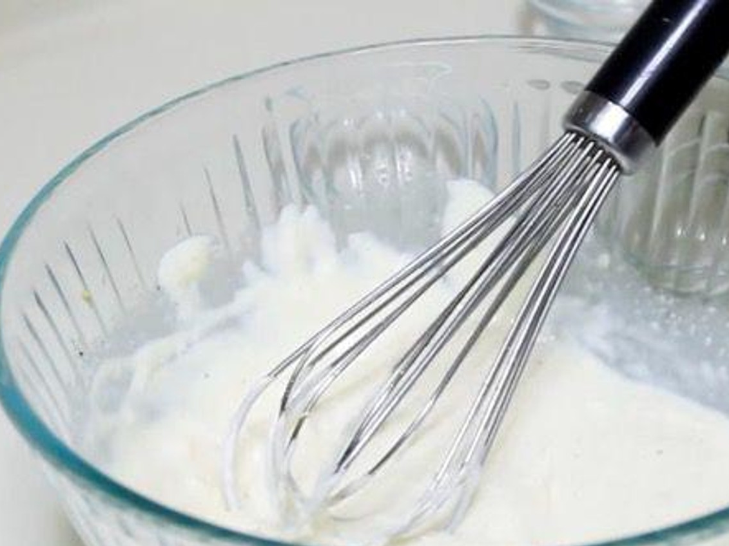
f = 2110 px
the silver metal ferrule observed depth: 23 in
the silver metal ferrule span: 1 in
